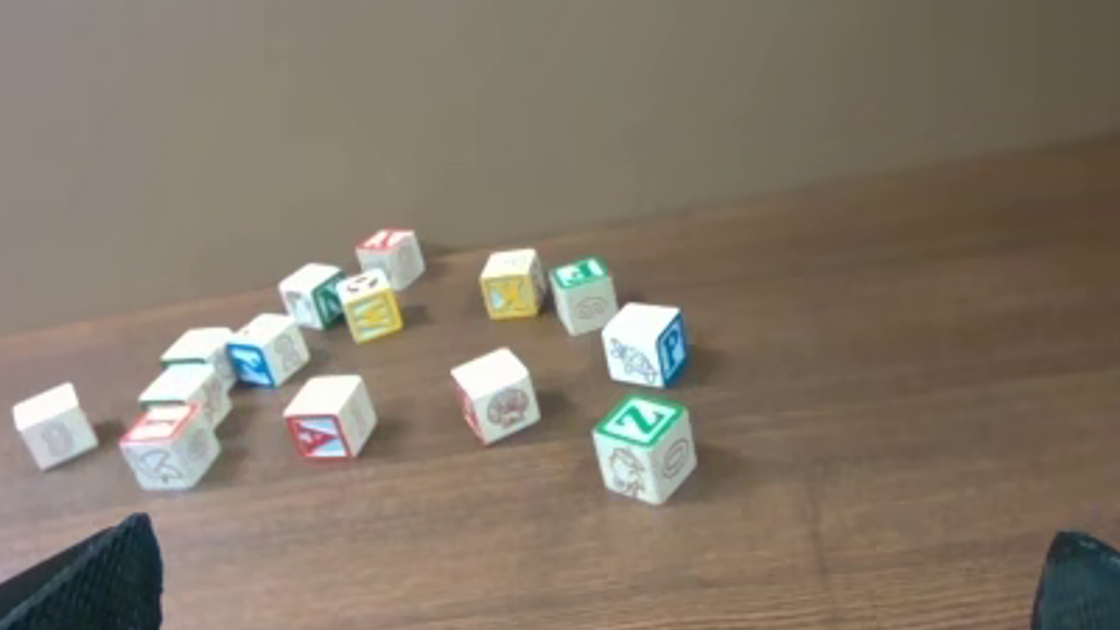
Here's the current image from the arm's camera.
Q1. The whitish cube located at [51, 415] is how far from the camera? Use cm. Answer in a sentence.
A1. In this image, the depth of the whitish cube located at [51, 415] is roughly 47.8cm.

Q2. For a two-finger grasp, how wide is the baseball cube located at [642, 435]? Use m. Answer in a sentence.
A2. The real width of the baseball cube located at [642, 435] is roughly 0.041m.

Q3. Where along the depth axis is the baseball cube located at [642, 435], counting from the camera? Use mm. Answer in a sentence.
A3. Measured from the camera, the baseball cube located at [642, 435] is 370mm away.

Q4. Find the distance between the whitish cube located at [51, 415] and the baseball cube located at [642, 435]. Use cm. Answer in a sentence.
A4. The baseball cube located at [642, 435] lies at a distance from the whitish cube located at [51, 415] of about 32.6cm.

